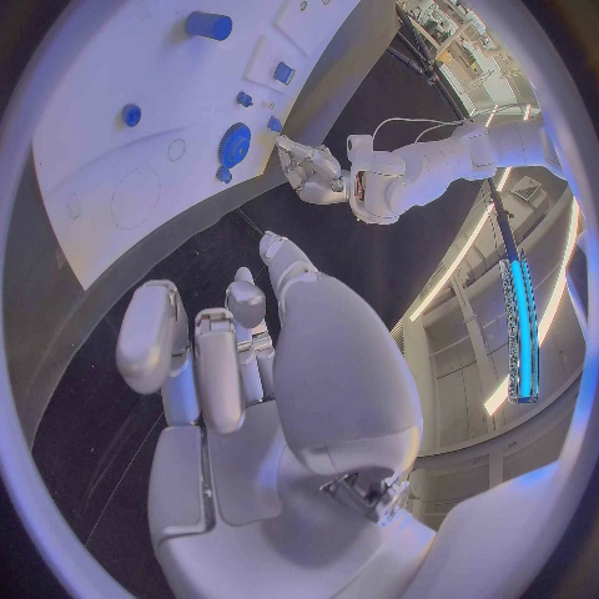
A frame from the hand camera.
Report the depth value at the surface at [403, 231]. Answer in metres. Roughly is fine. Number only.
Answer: 0.88
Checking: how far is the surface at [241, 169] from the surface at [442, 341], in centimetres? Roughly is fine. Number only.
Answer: 313
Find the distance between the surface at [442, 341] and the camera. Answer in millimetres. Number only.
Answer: 2025
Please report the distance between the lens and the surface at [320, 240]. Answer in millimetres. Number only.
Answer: 997
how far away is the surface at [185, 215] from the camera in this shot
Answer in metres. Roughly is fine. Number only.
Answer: 0.22
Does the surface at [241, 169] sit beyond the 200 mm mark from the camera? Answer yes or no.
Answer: yes
